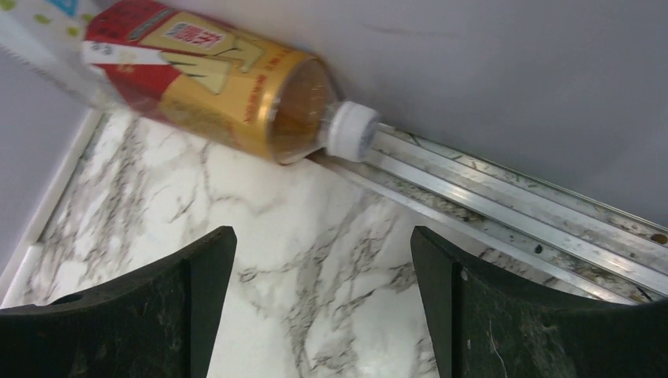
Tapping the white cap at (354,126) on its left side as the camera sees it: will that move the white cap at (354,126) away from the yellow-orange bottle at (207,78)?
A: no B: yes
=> B
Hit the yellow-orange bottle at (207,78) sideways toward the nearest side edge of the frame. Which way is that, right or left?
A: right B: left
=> B
